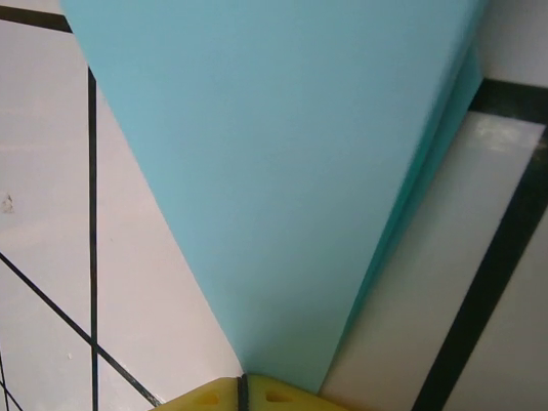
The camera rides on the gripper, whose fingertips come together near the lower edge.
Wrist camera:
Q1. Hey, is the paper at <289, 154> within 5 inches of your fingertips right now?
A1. Yes

